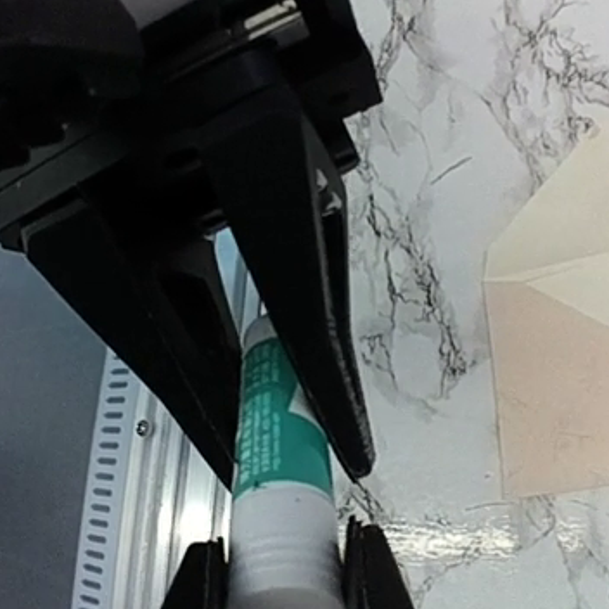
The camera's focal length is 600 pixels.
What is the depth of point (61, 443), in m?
0.412
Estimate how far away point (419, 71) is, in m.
0.374
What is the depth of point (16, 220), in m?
0.120
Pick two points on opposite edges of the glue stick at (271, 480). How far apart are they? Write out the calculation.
Physical size ≈ 1.7 cm
Edge pixels: (234, 480), (331, 480)
Size in pixels = 331 - 234 = 97 px
